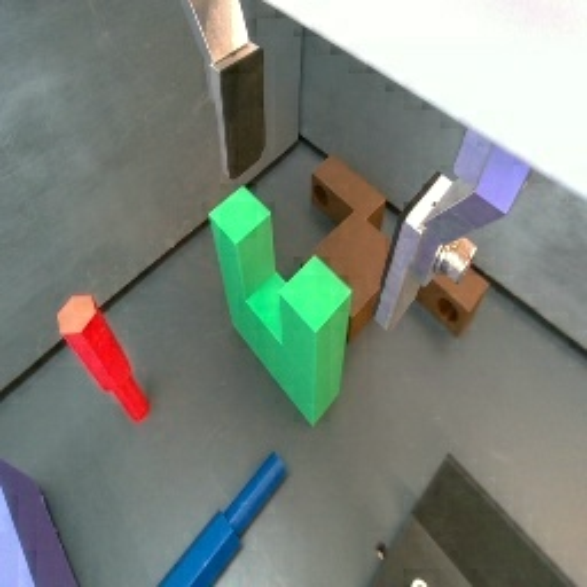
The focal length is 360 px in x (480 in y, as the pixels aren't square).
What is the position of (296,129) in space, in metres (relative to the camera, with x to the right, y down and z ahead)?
(0.012, -0.148, 0.425)

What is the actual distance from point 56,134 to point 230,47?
0.26 meters

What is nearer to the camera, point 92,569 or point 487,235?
point 92,569

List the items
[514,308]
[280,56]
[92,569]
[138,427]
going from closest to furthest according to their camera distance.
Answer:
[92,569] < [138,427] < [514,308] < [280,56]

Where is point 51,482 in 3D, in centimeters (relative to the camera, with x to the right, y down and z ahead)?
(-17.3, 10.3, 26.1)

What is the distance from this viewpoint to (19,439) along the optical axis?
278mm

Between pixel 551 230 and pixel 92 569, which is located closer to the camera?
pixel 92 569

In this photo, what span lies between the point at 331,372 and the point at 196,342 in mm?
128

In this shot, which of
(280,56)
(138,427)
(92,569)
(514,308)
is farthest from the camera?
(280,56)

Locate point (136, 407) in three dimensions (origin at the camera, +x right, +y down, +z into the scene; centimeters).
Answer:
(-11.3, 6.3, 26.9)

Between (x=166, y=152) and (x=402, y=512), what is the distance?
311 millimetres

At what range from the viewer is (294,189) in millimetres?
398

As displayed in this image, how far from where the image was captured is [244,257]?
23.8cm

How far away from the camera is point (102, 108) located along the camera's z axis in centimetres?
31.9

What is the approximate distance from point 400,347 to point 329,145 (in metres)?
0.20

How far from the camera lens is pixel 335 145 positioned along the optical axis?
0.40m

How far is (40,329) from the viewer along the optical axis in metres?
0.30

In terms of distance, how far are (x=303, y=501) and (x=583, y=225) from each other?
27.4 centimetres

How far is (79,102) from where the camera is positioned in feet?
1.01

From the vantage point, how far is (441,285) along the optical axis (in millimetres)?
292

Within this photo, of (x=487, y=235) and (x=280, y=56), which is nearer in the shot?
(x=487, y=235)

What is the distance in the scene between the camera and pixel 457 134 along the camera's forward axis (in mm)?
314

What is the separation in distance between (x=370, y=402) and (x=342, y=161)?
0.21 metres
